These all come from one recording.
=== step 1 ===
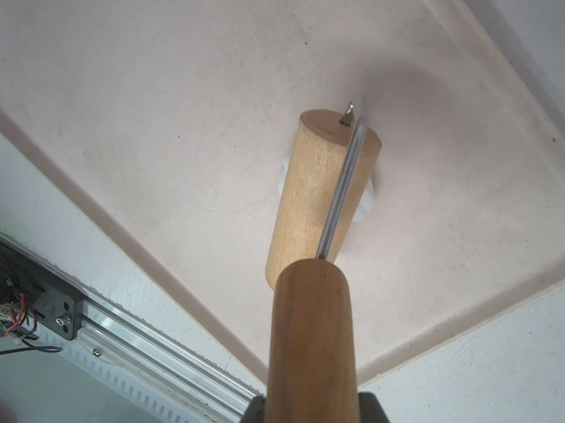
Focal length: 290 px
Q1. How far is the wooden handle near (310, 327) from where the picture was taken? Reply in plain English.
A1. The range from the camera to the wooden handle near (310, 327) is 85 mm.

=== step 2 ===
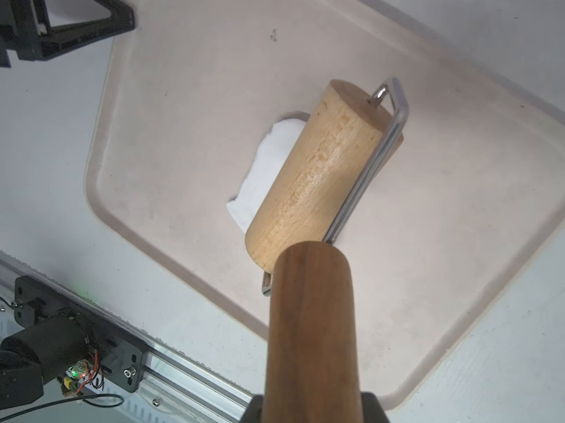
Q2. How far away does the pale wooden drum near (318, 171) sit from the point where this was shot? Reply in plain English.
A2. In camera coordinates, the pale wooden drum near (318, 171) has a depth of 141 mm.

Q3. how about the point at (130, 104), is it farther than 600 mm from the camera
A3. nope

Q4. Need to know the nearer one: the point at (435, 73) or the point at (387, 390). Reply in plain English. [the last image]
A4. Out of the point at (435, 73) and the point at (387, 390), closest to the camera is the point at (435, 73).

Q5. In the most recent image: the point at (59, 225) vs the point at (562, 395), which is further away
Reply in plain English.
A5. Between the point at (59, 225) and the point at (562, 395), the greater distance from the camera belongs to the point at (59, 225).

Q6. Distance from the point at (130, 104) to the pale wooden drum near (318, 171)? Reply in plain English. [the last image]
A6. Measured in 3D, the distance from the pale wooden drum near (318, 171) to the point at (130, 104) is 238 mm.

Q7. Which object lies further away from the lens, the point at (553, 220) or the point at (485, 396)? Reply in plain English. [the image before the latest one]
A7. Of the point at (553, 220) and the point at (485, 396), the more distant from the viewpoint is the point at (485, 396).

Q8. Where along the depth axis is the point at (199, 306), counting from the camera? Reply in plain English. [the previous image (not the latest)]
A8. Relative to the camera, the point at (199, 306) sits at a depth of 264 mm.

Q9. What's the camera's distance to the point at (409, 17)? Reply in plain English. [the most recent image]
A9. Looking through the camera, the point at (409, 17) is about 217 mm away.

